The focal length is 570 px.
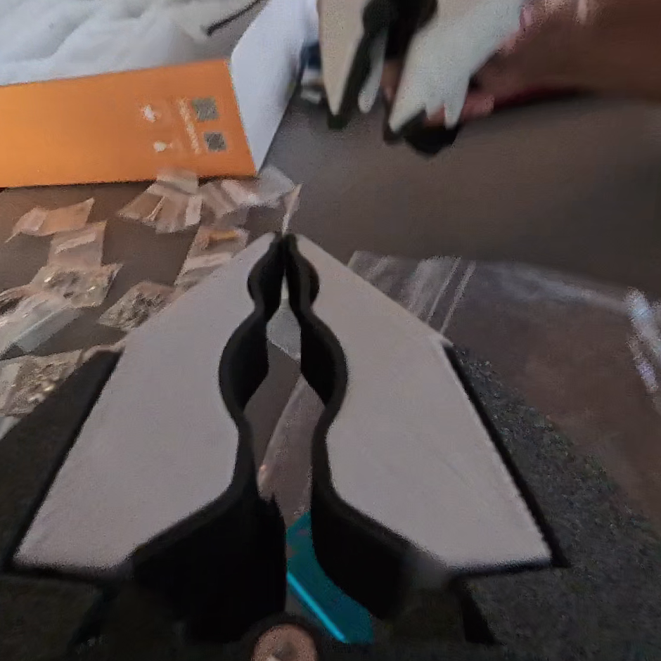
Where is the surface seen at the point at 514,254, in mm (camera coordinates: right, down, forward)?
(101, -45, 321)

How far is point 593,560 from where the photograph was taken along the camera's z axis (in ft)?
0.223

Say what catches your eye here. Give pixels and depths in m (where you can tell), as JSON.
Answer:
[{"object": "orange-and-white box", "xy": [86, 122], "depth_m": 0.391}, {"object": "large clear plastic bag", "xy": [568, 348]}]

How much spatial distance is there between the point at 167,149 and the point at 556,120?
0.919 ft

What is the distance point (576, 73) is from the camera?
0.320 meters

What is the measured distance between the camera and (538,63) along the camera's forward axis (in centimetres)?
30.7

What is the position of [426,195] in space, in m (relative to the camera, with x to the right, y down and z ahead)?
(0.061, -0.090, 0.368)

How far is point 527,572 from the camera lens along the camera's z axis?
67mm

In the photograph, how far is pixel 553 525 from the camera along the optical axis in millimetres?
71

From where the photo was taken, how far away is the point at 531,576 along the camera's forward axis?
6.6cm

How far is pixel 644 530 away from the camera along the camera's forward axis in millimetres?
72

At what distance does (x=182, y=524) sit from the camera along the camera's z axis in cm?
6.8

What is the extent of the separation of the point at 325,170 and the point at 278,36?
0.130 meters
